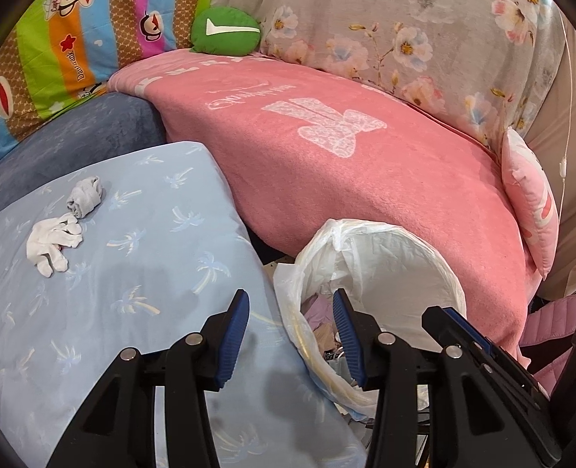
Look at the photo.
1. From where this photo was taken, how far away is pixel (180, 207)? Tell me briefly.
Measured from the camera, pixel (180, 207) is 289 millimetres away.
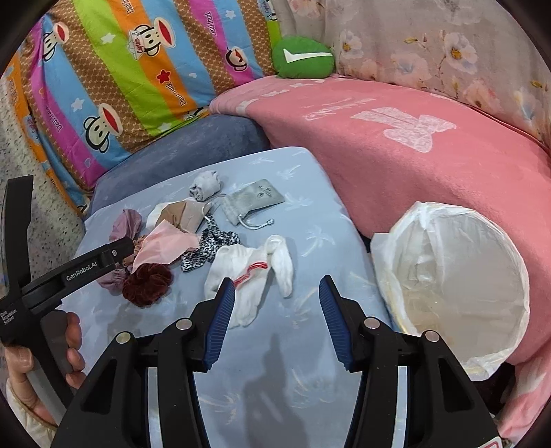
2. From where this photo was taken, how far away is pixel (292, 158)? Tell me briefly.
Measured from the camera, pixel (292, 158) is 432 millimetres away.
